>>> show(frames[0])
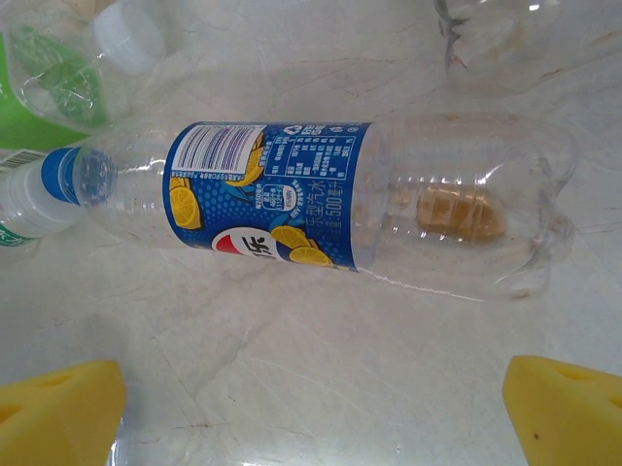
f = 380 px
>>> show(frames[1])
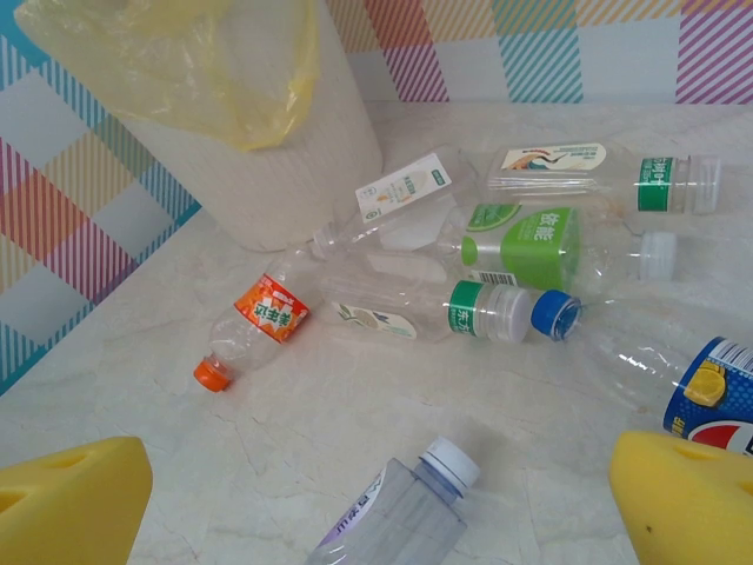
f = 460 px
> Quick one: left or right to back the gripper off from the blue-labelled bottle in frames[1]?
left
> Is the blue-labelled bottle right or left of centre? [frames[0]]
right
